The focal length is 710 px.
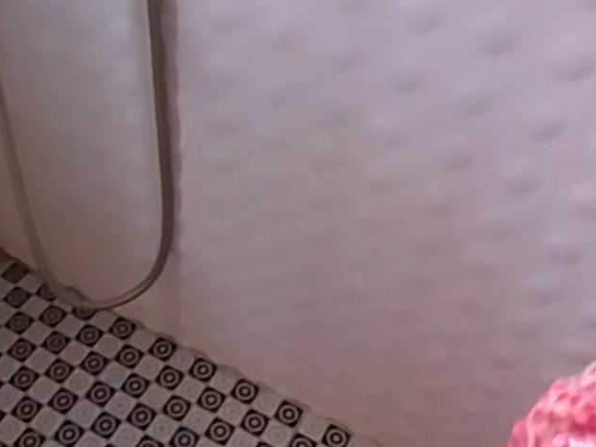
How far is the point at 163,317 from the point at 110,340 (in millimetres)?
103

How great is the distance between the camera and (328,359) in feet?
2.92

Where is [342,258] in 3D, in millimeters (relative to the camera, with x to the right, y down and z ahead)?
(48, 37, 767)

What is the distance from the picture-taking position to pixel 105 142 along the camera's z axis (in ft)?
2.69

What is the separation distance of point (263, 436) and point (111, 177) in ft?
1.33

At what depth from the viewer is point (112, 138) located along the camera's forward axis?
2.659 ft

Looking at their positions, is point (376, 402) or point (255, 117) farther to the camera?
point (376, 402)

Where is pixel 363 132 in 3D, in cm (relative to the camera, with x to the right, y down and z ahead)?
(5.9, -8.2, 64.7)

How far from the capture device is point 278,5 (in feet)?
1.93

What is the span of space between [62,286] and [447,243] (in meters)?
0.62

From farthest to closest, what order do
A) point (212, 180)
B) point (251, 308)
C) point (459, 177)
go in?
point (251, 308)
point (212, 180)
point (459, 177)

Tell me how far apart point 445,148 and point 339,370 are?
380 mm

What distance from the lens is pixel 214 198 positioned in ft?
2.59

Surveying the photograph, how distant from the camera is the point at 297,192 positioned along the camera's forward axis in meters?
0.73

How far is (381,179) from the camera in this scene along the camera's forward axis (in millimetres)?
672

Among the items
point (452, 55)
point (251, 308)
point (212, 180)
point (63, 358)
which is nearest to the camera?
point (452, 55)

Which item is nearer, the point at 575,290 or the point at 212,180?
the point at 575,290

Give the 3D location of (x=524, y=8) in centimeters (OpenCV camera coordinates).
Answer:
(15.9, -15.2, 51.5)

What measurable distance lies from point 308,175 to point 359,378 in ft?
1.02

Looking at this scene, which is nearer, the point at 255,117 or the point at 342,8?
the point at 342,8

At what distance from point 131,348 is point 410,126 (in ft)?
1.95

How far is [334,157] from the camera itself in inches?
26.85

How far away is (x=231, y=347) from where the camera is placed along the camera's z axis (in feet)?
3.19
